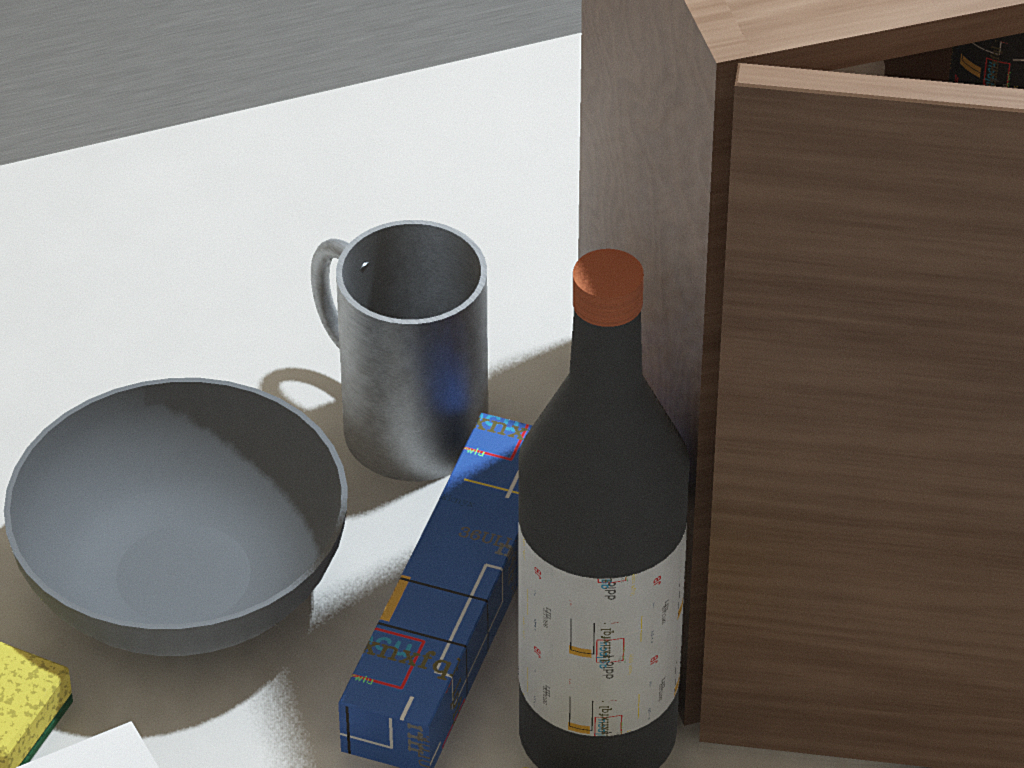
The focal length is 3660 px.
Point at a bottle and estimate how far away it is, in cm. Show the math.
Pixel: (602, 544)
Edge pixels: (519, 507), (686, 510)
Size in pixels = √((686 - 519)² + (510 - 507)²) = 167 px
Physical size ≈ 7.4 cm
Distance from the camera = focal length · physical size / size in pixels = 3660 · 7.4 / 167 = 162.2 cm
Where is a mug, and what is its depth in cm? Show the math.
Pixel: (407, 364)
Edge pixels: (397, 221), (402, 480)
Size in pixels = √((402 - 397)² + (480 - 221)²) = 259 px
Physical size ≈ 13.4 cm
Distance from the camera = focal length · physical size / size in pixels = 3660 · 13.4 / 259 = 189.4 cm
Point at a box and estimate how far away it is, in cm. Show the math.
Pixel: (441, 609)
Edge pixels: (403, 573), (502, 618)
Size in pixels = √((502 - 403)² + (618 - 573)²) = 109 px
Physical size ≈ 5.6 cm
Distance from the camera = focal length · physical size / size in pixels = 3660 · 5.6 / 109 = 188.0 cm
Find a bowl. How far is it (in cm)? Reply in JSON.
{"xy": [176, 514], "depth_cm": 184.9}
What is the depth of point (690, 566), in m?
1.68
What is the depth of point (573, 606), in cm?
164.1
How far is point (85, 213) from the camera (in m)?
2.01
